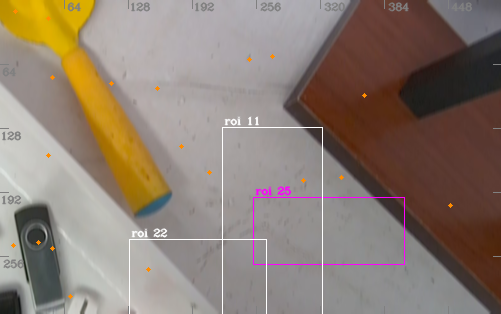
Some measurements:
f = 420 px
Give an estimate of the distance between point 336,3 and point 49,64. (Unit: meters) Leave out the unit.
0.235
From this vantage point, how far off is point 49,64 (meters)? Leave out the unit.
0.241
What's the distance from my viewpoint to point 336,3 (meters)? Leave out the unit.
0.378
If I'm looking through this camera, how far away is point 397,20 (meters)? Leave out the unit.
0.382
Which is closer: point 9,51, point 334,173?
point 9,51
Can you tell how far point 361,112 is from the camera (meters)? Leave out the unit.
0.344
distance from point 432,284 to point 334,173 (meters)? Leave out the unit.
0.113
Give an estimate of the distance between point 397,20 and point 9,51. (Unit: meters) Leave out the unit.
0.292
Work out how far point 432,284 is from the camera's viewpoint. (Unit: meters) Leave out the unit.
0.367
